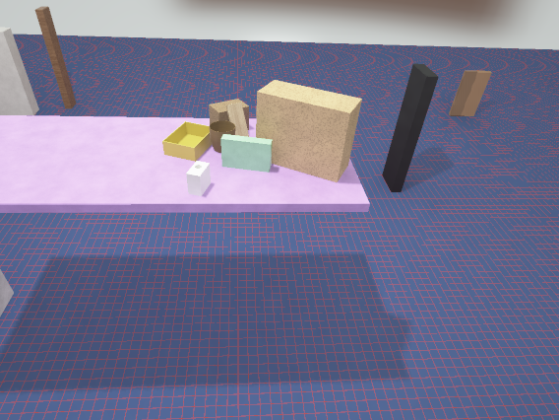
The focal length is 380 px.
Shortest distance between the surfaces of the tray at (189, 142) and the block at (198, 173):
10 cm
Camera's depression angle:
38 deg
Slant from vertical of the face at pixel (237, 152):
0 deg
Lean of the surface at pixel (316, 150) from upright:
0 deg
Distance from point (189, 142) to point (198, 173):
28 cm
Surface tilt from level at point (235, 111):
62 deg
